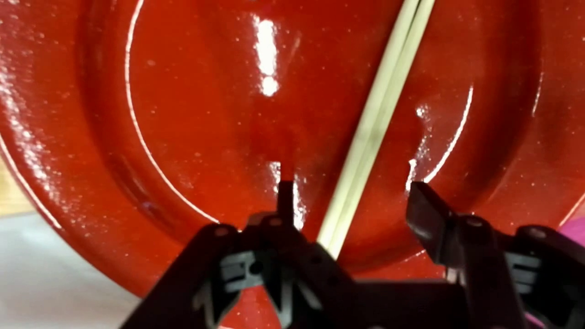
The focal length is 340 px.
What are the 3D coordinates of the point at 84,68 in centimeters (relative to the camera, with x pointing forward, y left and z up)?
(13.4, 8.3, 3.8)

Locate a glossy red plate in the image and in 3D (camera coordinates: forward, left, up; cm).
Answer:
(205, 114), at (15.1, 3.9, 2.3)

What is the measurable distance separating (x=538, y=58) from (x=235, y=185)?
14.0 centimetres

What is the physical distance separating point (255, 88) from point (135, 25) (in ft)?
0.174

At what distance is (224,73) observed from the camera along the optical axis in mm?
144

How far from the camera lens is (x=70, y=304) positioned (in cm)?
15.8

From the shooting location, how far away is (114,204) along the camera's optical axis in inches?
6.13

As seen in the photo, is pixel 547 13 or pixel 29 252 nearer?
pixel 547 13

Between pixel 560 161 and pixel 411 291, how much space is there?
102 mm

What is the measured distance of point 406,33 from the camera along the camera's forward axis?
13.3 cm

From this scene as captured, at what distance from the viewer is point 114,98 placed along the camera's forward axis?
144mm

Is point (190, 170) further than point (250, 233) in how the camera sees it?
Yes

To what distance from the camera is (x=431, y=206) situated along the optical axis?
0.462 feet

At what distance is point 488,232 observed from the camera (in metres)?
0.116

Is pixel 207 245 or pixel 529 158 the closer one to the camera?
pixel 207 245

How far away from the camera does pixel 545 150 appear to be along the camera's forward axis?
5.61 inches

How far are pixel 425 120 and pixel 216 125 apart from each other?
95 millimetres

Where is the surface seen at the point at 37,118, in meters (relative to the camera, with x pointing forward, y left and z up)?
(0.134, 0.103, 0.019)
